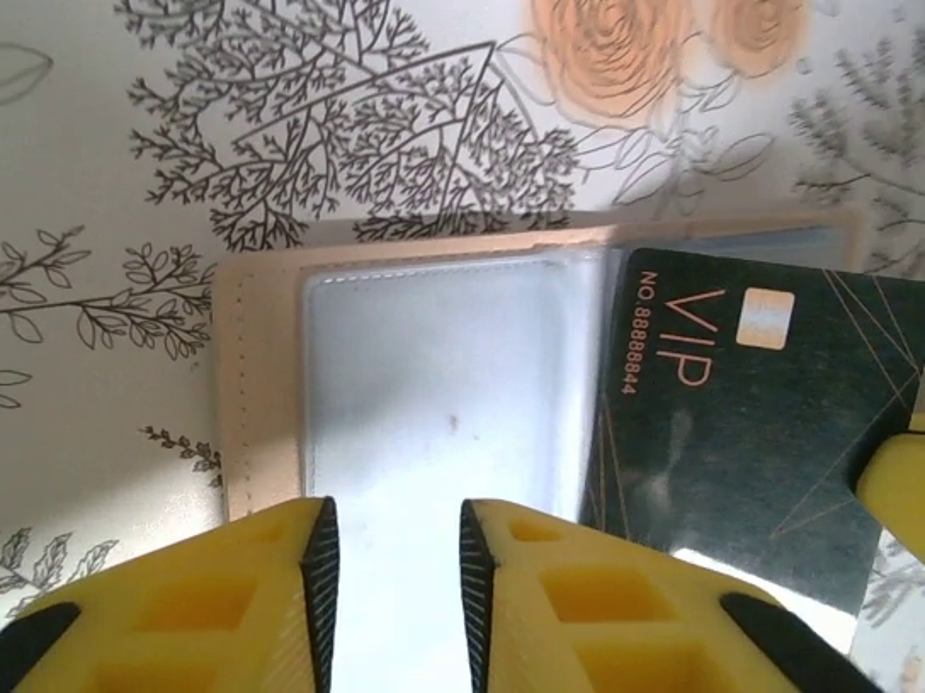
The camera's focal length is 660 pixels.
Horizontally, the black VIP card seen at (757, 379) is offset from the gripper to the right.
In the gripper's forward direction, the gap from the tips to the black VIP card seen at (757, 379) measures 3.6 cm.
Aligning the fingers with the black VIP card seen at (757, 379), as seen in the wrist camera, takes a vertical move of 0.1 cm up.
